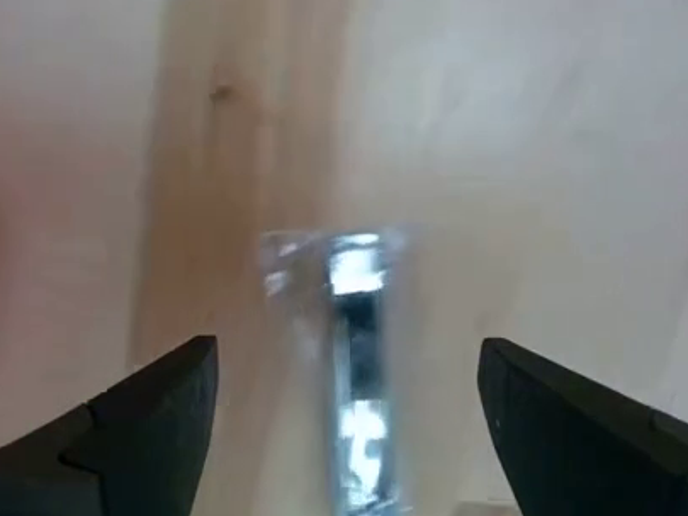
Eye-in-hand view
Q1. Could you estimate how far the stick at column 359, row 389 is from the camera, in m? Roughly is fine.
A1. 0.13

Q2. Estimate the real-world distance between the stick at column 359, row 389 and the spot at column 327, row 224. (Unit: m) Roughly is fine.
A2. 0.04

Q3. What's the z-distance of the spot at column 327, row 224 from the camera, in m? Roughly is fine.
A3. 0.13

